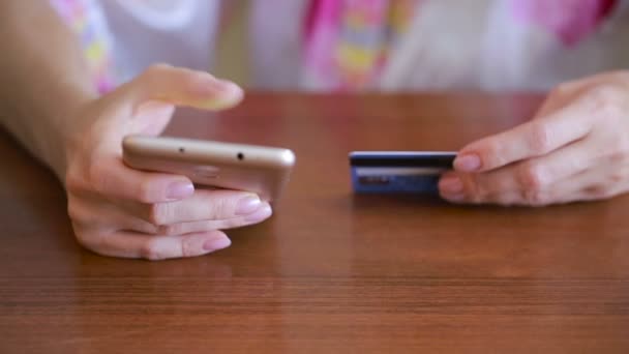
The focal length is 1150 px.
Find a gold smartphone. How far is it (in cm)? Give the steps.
Position in the image: (213, 163)
Edges: (122, 148), (290, 175)
Size in the image = √((290 - 122)² + (175 - 148)²) = 170 px
Physical size ≈ 7.0 cm
Distance from the camera = focal length × physical size / size in the image = 1150 × 7.0 / 170 = 47.4 cm
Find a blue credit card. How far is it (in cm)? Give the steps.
Position in the image: (398, 171)
Edges: (352, 173), (451, 168)
Size in the image = √((451 - 352)² + (173 - 168)²) = 99 px
Physical size ≈ 4.9 cm
Distance from the camera = focal length × physical size / size in the image = 1150 × 4.9 / 99 = 56.9 cm
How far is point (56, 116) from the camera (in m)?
0.587
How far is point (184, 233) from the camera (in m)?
0.521
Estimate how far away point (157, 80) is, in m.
0.533
